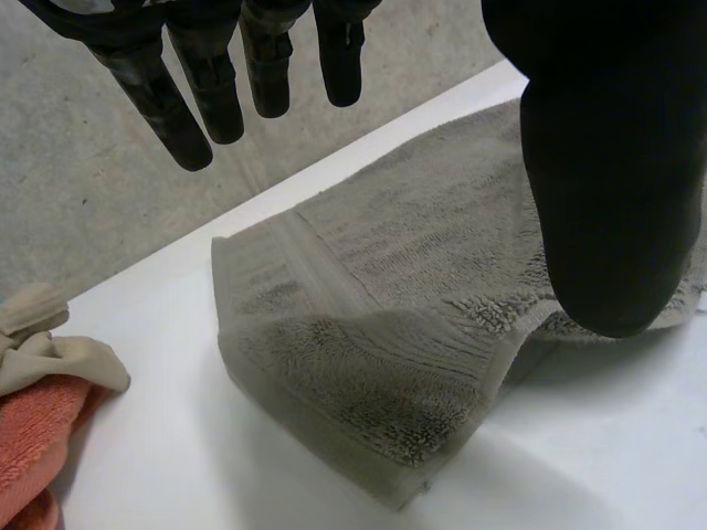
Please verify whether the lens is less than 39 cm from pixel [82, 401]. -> yes
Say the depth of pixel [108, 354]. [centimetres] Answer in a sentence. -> I'd estimate 28.4 cm.
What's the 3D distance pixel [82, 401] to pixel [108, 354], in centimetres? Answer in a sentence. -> I get 3.4 cm.
